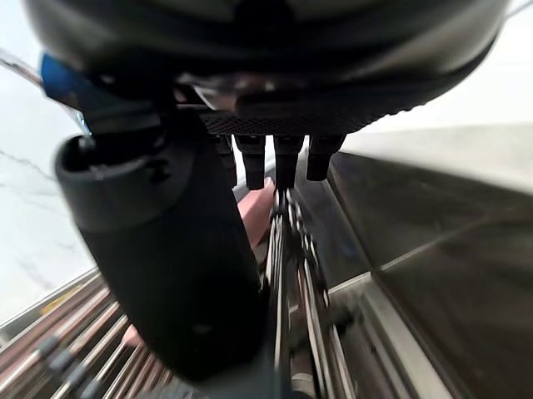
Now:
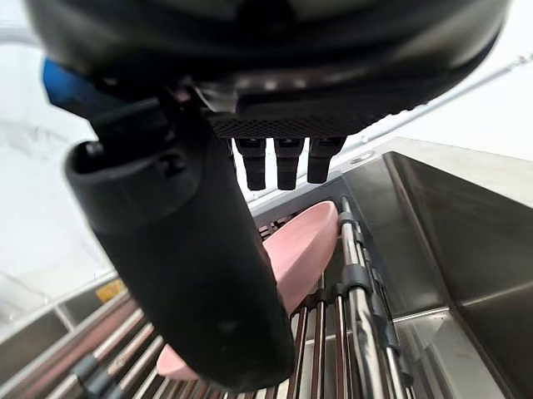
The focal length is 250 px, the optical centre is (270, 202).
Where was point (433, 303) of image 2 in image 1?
[357, 271]
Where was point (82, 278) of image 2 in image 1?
[22, 303]
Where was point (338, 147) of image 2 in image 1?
on the gripper
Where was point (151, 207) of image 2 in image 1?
on the gripper
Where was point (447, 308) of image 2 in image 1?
[369, 273]
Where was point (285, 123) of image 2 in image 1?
on the gripper
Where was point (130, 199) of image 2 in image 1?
on the gripper
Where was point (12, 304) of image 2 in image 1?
out of view
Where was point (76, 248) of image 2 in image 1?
[15, 270]
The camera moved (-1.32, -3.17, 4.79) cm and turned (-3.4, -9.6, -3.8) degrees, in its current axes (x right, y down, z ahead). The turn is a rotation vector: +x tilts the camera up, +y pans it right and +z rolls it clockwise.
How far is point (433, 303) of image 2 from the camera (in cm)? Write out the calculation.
Same point in image 1: (357, 271)
Lens distortion: small
With the camera's turn undone = (357, 271) rotated by (3.4, 9.6, 3.8) degrees = (401, 267)
Shift in y = 267 - 303 = -36 px
Pixels from centre = 267 - 202 = 65 px
Depth = (focal length · move down - pixels from centre · move ahead) / shift = (250 · (-3.17) - 65 · 4.79) / (-36) = (-792.5 - 311.35) / (-36) = -1103.85 / (-36) = 30.7 cm
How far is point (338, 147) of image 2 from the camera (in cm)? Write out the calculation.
Same point in image 1: it moves with the camera, so can't triangulate
Depth by eye ≈ 11.7 cm
